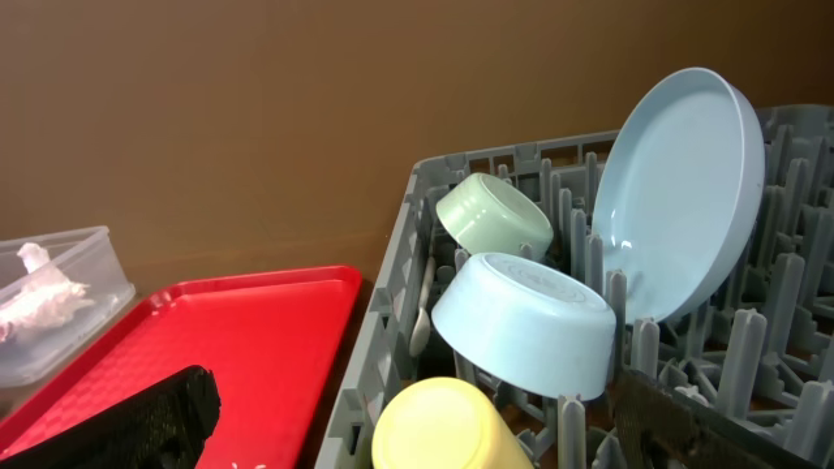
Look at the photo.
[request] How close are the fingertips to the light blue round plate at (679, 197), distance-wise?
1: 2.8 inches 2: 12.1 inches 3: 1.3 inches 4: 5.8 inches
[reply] 2
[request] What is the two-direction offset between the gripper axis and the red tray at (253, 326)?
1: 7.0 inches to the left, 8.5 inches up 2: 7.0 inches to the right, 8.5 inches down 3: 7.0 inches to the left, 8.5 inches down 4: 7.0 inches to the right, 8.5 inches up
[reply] 3
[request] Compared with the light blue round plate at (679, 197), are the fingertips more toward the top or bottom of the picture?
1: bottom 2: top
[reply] 1
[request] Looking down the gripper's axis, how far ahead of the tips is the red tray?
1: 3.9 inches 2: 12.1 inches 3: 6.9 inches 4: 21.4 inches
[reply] 2
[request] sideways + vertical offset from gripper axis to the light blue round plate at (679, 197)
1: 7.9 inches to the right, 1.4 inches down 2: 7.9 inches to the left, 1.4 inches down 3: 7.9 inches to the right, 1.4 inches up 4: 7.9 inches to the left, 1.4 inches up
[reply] 1
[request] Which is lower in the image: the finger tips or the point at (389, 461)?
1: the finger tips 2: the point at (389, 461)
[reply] 2
